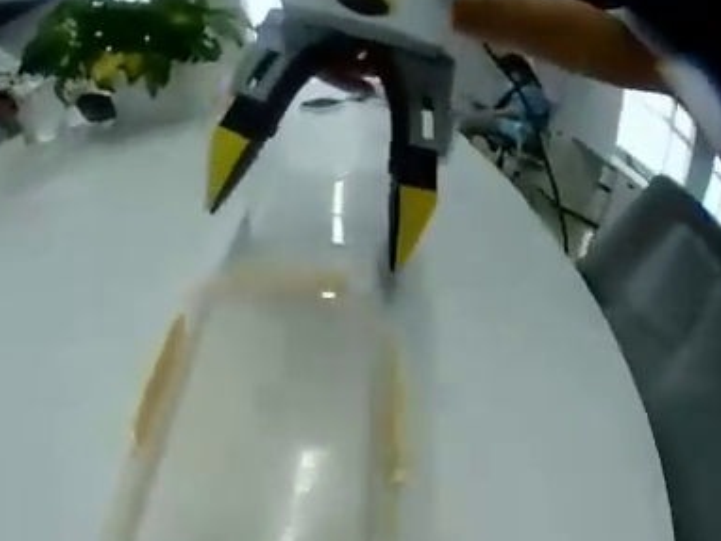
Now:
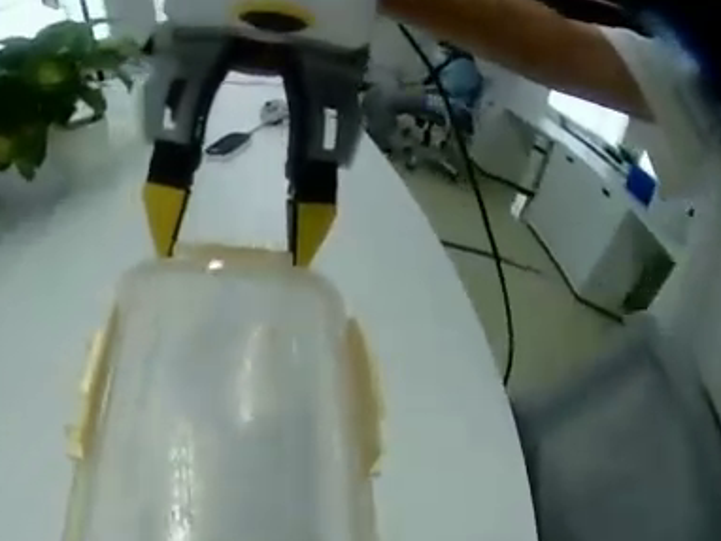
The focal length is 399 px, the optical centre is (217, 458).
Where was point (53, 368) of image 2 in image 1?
[175, 186]
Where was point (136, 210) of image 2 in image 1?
hidden
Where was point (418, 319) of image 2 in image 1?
[489, 201]
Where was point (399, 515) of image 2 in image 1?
[496, 286]
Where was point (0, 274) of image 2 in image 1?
[122, 154]
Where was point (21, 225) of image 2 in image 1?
[140, 134]
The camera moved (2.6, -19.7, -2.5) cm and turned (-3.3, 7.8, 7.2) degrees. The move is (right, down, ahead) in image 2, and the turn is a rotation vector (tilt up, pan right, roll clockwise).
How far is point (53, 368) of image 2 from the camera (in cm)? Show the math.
Match in image 1: (175, 186)
Lens distortion: too large to triangulate
Depth by eye ≈ 32.4 cm
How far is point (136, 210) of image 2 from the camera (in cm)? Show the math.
Match in image 1: hidden, so can't triangulate
Depth by eye ≈ 43.2 cm
